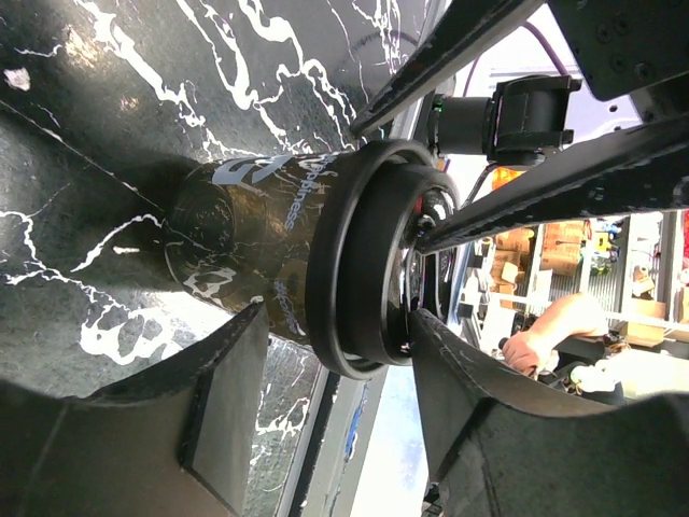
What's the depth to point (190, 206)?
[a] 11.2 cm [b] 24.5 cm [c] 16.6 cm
c

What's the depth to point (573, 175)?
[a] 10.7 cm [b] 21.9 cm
a

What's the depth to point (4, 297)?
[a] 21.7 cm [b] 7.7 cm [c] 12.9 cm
c

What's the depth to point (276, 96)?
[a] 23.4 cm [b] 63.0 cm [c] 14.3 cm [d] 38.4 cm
a

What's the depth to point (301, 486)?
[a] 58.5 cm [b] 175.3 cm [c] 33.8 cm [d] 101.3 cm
c

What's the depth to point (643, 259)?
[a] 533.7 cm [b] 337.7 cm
b

